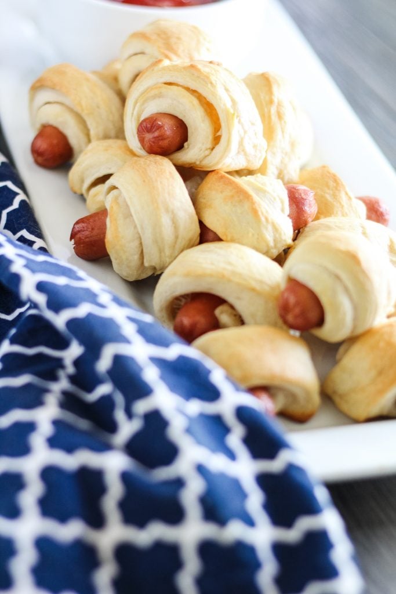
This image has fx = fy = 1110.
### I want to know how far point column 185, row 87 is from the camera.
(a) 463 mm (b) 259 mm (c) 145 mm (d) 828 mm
a

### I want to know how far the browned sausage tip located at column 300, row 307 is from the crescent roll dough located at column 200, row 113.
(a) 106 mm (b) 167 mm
a

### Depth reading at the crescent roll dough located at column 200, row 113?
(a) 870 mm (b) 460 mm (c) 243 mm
b

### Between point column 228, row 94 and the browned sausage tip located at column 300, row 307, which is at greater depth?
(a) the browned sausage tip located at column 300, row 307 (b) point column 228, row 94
b

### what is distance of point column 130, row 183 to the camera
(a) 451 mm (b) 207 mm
a

